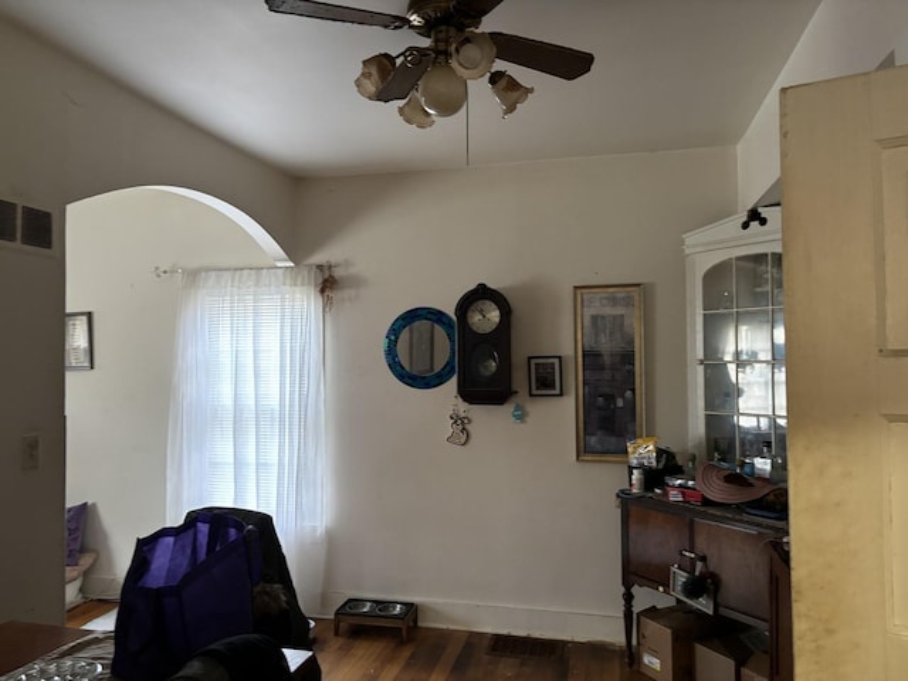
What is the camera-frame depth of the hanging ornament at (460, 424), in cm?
323.6
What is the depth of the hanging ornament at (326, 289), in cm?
341.4
